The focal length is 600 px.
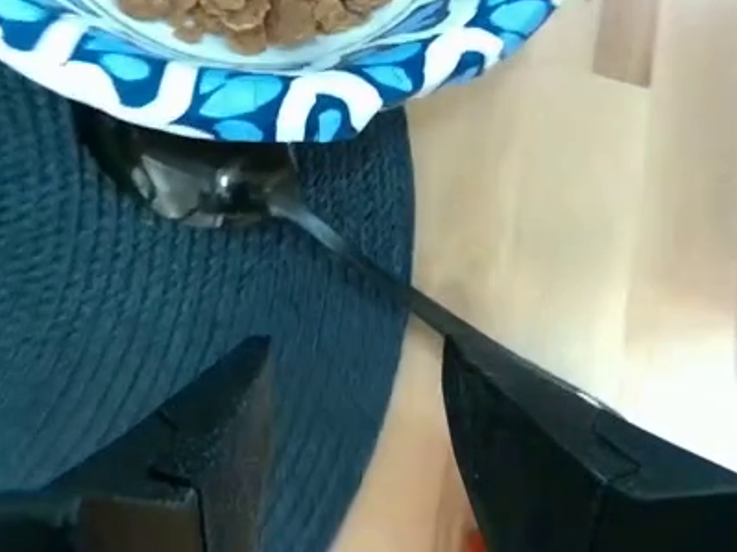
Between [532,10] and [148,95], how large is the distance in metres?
0.092

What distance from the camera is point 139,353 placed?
159 millimetres

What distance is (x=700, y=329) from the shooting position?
215 mm

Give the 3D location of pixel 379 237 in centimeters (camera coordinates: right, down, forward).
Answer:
(0.3, -1.2, 18.0)

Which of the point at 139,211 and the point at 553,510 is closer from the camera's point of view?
the point at 553,510

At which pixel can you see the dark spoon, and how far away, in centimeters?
[211, 189], 16.5 centimeters

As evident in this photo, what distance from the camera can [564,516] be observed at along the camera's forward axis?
6.9 centimetres

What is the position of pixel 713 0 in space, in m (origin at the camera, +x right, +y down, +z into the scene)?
(0.122, -0.098, 0.222)

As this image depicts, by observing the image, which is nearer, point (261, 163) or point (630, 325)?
point (261, 163)

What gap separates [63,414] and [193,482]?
0.113 meters

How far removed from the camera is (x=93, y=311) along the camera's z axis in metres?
0.155

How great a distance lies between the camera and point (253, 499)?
0.290 feet

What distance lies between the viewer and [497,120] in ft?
0.642

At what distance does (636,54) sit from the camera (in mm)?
212

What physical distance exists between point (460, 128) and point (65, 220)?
0.120m

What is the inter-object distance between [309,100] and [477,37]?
0.045 meters

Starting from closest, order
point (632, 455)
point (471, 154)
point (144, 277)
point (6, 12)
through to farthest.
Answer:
point (632, 455) → point (6, 12) → point (144, 277) → point (471, 154)

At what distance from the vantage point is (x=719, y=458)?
215 mm
